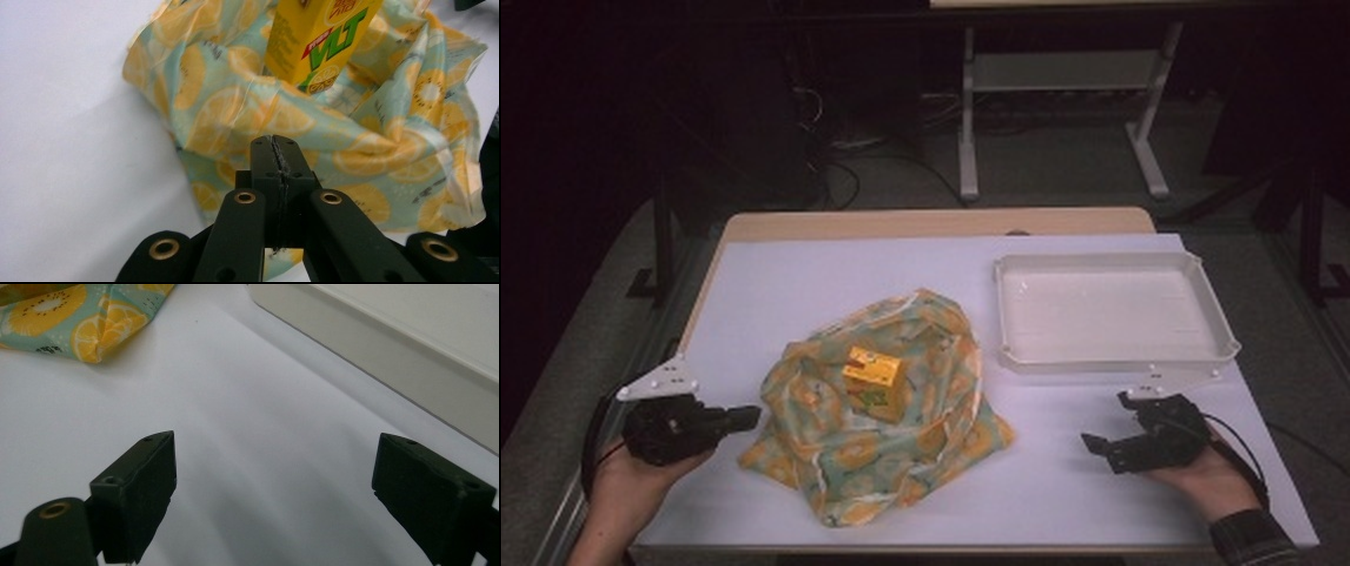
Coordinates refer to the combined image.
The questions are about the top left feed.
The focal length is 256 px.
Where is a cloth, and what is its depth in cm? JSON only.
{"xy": [236, 116], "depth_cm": 12.5}
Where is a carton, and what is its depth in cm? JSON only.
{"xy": [318, 41], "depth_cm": 18.0}
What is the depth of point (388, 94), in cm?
15.5
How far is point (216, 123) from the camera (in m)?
0.128
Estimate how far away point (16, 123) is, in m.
0.181
